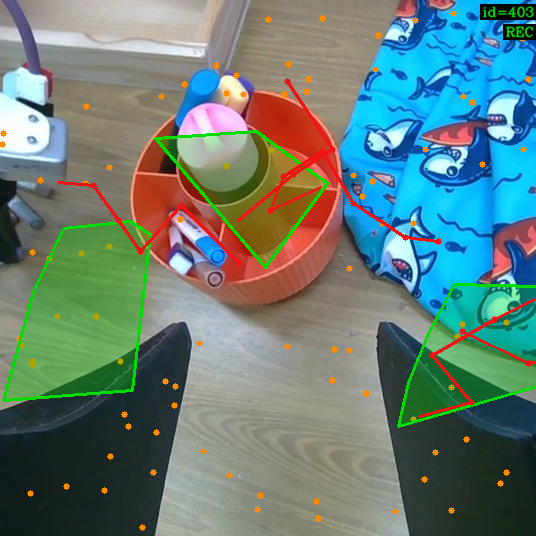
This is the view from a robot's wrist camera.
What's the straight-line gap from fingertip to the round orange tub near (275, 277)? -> 14.7cm
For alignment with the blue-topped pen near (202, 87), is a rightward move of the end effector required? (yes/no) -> no
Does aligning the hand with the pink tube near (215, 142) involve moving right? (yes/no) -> no
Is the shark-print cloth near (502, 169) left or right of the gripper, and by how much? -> 15.8cm right
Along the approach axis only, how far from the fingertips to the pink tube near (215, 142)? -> 13.1cm
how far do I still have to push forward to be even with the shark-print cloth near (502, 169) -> 18.9cm
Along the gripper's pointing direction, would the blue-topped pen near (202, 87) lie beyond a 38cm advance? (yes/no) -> no
